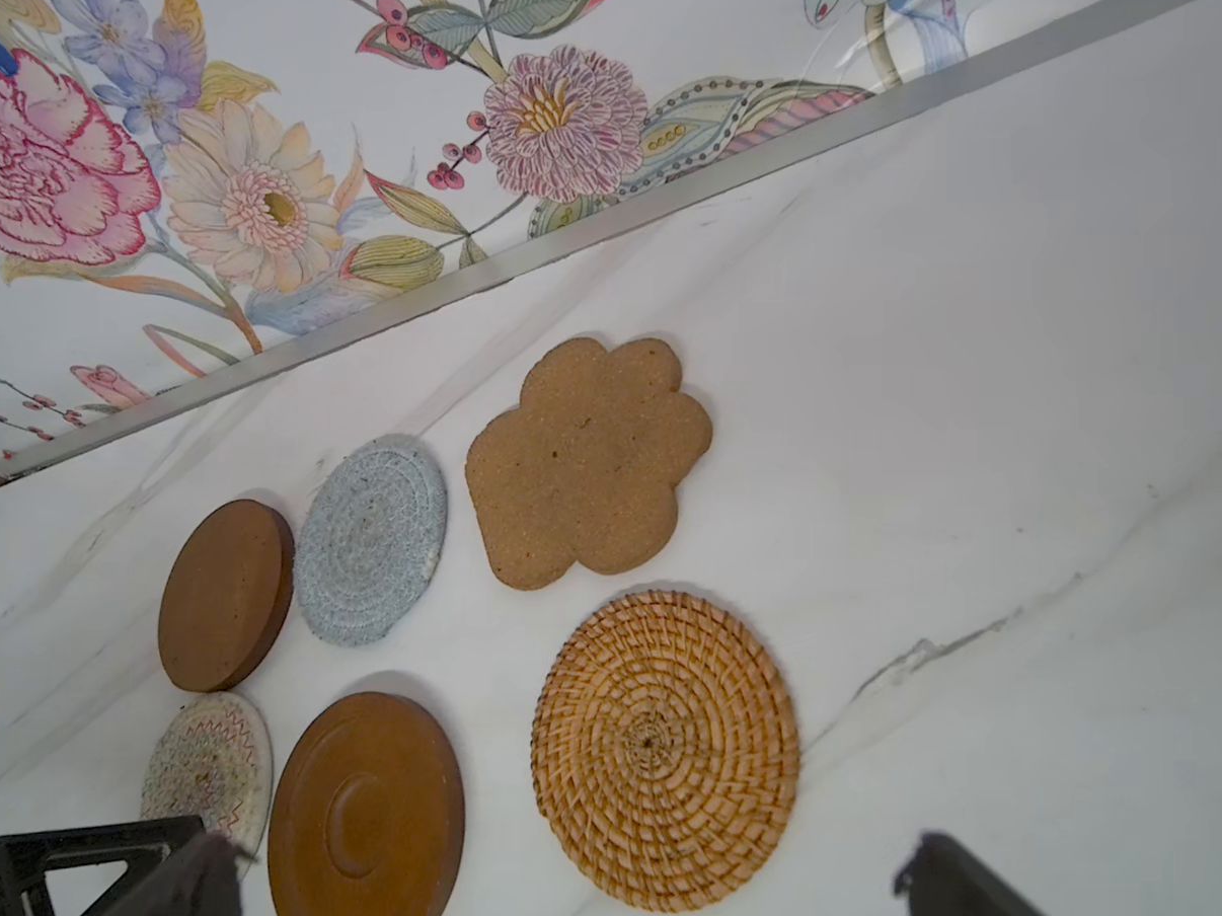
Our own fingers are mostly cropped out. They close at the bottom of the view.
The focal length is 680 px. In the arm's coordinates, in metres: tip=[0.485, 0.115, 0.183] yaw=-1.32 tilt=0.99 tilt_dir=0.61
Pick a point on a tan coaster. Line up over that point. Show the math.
Tan coaster: pixel (580, 461)
Spot straight below the gripper: (806, 857)
Offset right in the image ≈ -0.078 m
Offset up in the image ≈ 0.152 m
Image right, in the arm's axes = (cos(yaw), sin(yaw)) = (cos(-1.32), sin(-1.32)) = (0.248, -0.969)
Image up, in the arm's axes = (-sin(yaw), cos(yaw)) = (0.969, 0.248)
Move = offset right · image right + offset up · image up = -0.078 · (0.248, -0.969) + 0.152 · (0.969, 0.248) = (0.128, 0.113) m
New position = tip + move = (0.485, 0.115) + (0.128, 0.113) = (0.613, 0.228) m
Distance to move = √(0.128² + 0.113²) = 0.171 m
Already lined up (within 0.02 m)? 0.171 ≥ 0.02, so no
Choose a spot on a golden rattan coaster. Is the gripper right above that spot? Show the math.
Golden rattan coaster: pixel (667, 736)
Spot straight below the gripper: (806, 857)
Offset right in the image ≈ -0.044 m
Offset up in the image ≈ 0.037 m
Image right, in the arm's axes = (cos(yaw), sin(yaw)) = (cos(-1.32), sin(-1.32)) = (0.248, -0.969)
Image up, in the arm's axes = (-sin(yaw), cos(yaw)) = (0.969, 0.248)
Move = offset right · image right + offset up · image up = -0.044 · (0.248, -0.969) + 0.037 · (0.969, 0.248) = (0.025, 0.052) m
New position = tip + move = (0.485, 0.115) + (0.025, 0.052) = (0.510, 0.167) m
Distance to move = √(0.025² + 0.052²) = 0.058 m
Lined up (within 0.02 m)? 0.058 ≥ 0.02, so no
